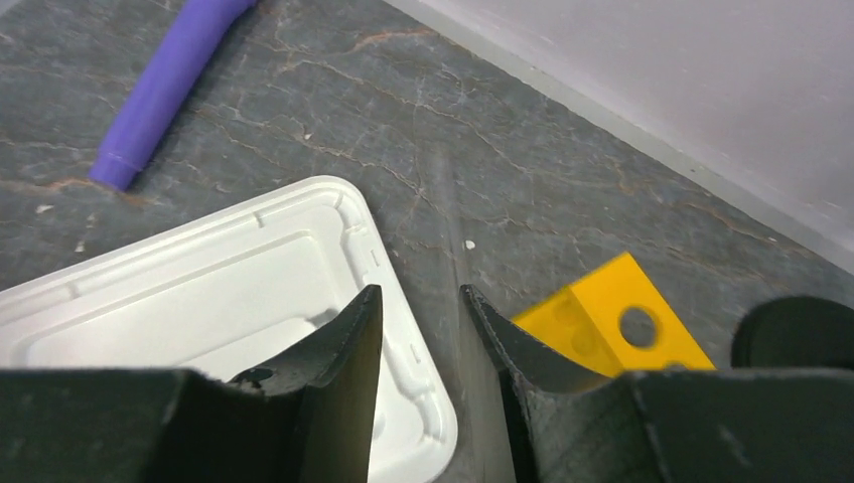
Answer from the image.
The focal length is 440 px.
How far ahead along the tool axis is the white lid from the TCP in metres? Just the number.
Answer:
0.080
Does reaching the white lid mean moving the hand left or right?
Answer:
left
